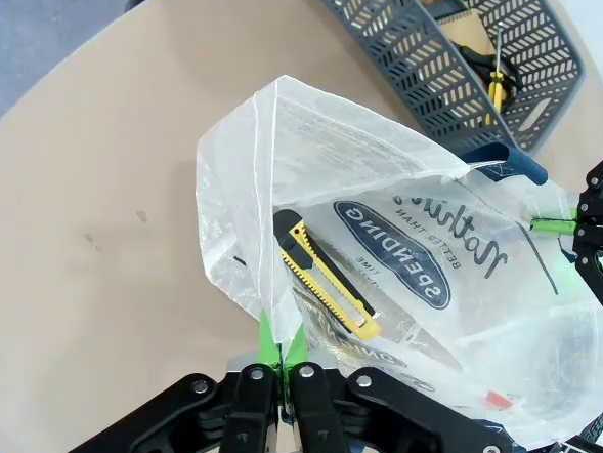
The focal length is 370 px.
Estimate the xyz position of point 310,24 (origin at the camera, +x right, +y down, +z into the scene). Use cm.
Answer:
(1.1, -22.9, 37.8)

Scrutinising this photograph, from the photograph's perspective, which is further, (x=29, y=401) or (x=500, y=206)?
(x=29, y=401)

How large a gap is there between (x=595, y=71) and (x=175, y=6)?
0.773m

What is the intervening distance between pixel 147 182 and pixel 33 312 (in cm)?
18.8

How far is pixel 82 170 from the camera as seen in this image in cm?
32.2

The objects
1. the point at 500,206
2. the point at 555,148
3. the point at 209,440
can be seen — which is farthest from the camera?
the point at 555,148

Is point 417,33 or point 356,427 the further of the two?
point 417,33

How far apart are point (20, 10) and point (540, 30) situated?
1665 mm

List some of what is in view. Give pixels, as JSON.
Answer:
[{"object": "yellow-and-black utility knife", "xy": [325, 273]}]

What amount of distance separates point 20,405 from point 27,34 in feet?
4.529

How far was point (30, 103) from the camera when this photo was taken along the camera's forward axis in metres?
0.302

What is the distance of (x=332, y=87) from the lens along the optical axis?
1.273 ft

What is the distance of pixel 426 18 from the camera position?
0.867ft

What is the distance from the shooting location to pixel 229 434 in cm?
7.7

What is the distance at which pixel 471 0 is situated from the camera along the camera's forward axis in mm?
416

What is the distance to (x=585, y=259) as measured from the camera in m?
0.184

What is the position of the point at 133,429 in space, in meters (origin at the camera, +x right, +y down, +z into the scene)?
(-0.042, 0.051, 0.076)

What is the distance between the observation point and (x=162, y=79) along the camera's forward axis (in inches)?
13.37
